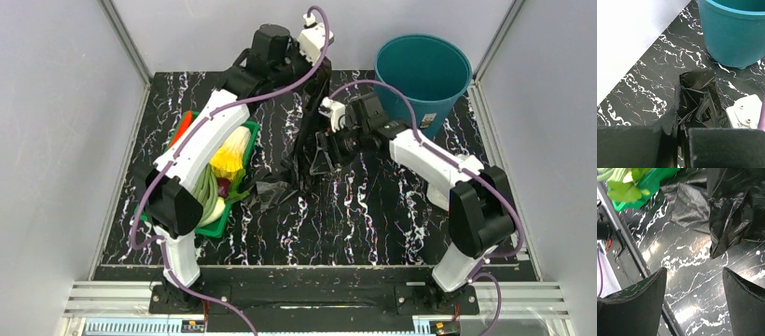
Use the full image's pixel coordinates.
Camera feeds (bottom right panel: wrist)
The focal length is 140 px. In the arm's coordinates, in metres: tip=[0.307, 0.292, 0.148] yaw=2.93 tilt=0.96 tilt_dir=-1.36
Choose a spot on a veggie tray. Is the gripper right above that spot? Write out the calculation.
Veggie tray: pixel (658, 175)
Going straight down, the gripper lands at: (731, 261)
Gap right in the image ≈ -0.137 m
Gap up in the image ≈ 0.181 m
Image right, in the arm's axes = (cos(yaw), sin(yaw)) = (cos(2.93), sin(2.93)) = (-0.978, 0.210)
Image up, in the arm's axes = (-sin(yaw), cos(yaw)) = (-0.210, -0.978)
Move = gap right × image right + gap up × image up = -0.137 × (-0.978, 0.210) + 0.181 × (-0.210, -0.978) = (0.096, -0.206) m
New position = tip + move = (0.307, 0.292) + (0.096, -0.206) = (0.403, 0.086) m
Distance to move = √(0.096² + (-0.206)²) = 0.227 m
Lined up (within 0.02 m)? 0.227 ≥ 0.02, so no
